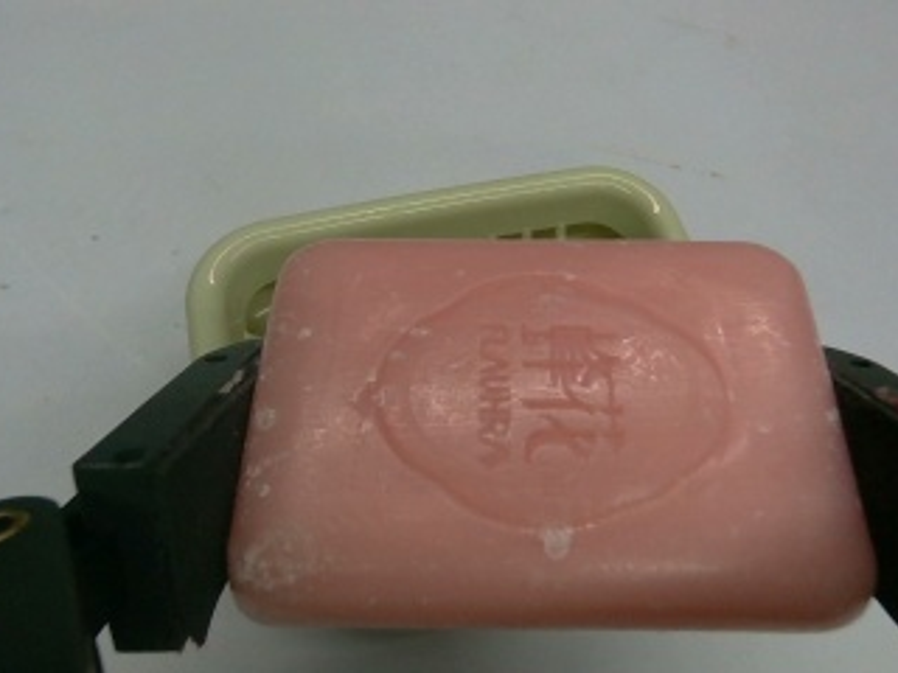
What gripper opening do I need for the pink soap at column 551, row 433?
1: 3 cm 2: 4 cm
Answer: 2
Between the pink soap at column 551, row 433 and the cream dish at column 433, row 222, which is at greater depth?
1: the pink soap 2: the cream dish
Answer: 2
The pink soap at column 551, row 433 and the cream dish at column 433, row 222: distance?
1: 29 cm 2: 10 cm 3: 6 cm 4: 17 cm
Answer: 2
